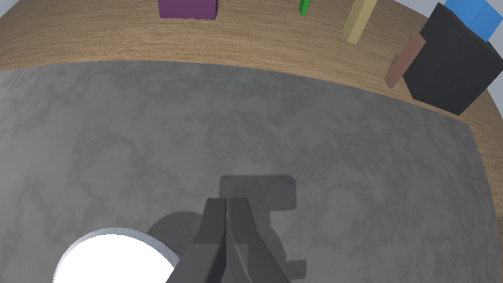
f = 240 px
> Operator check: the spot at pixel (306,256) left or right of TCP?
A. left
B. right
B. right
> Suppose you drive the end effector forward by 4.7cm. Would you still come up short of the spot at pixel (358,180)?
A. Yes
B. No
A. Yes
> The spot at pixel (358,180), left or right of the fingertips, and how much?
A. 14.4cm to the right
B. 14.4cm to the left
A. 14.4cm to the right
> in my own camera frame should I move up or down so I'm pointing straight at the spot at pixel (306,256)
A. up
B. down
B. down
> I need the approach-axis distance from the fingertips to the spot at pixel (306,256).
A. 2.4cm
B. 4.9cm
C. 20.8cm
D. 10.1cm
B. 4.9cm
